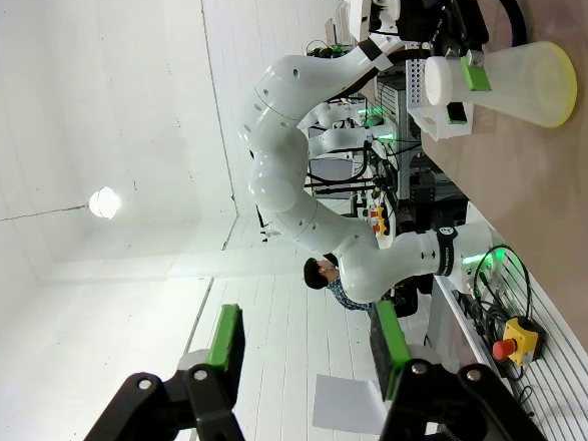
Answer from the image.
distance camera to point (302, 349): 111 in
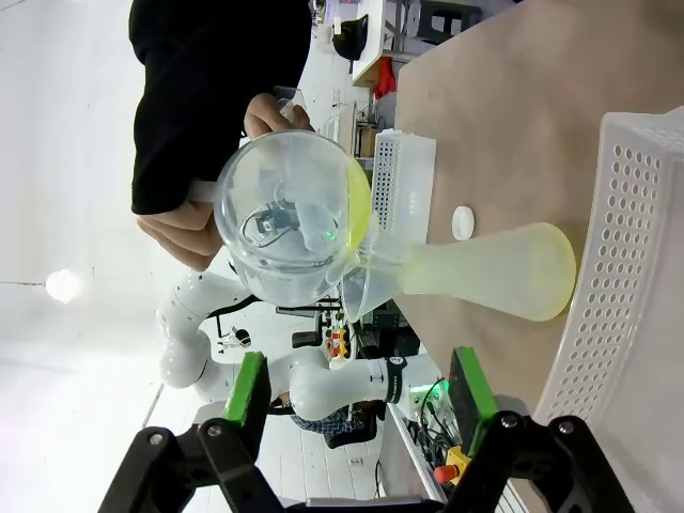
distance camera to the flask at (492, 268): 13 in
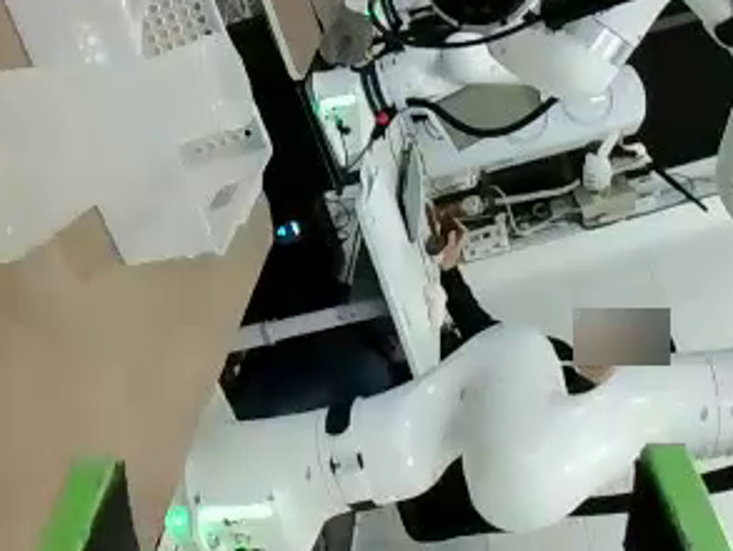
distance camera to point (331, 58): 90 in
